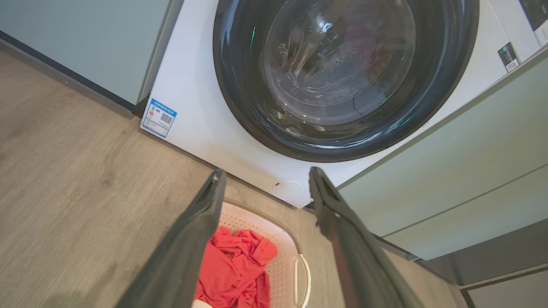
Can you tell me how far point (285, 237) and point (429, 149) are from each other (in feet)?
1.51

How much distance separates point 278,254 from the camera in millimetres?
531

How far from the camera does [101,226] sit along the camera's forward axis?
16.73 inches

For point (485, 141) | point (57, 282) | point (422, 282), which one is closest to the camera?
point (57, 282)

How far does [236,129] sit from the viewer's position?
0.56 m

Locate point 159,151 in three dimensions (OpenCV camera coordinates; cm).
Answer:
(-33.4, 1.3, 61.2)

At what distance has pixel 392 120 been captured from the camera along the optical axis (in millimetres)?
466

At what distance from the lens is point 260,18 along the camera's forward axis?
37.9 centimetres

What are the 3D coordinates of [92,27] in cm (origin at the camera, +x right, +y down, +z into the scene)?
(-37.9, -25.3, 42.1)

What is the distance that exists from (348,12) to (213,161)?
0.52m

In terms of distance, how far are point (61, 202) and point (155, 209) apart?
18.0 centimetres

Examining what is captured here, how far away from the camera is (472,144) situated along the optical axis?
55.2 cm

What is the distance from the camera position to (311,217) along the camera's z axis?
2.737 feet

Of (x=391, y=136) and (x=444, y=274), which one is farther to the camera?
(x=444, y=274)

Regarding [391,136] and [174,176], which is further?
[174,176]

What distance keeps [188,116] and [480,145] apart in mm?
795

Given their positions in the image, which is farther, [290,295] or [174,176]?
[174,176]

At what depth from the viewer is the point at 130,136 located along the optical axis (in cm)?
58.7

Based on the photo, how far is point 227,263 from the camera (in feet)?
1.52

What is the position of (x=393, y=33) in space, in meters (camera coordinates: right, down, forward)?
(0.221, -0.209, 0.376)

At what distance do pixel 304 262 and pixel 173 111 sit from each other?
0.49m

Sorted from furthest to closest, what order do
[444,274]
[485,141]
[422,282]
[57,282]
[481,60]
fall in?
[444,274] → [422,282] → [485,141] → [481,60] → [57,282]

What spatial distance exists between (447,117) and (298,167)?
1.302 ft
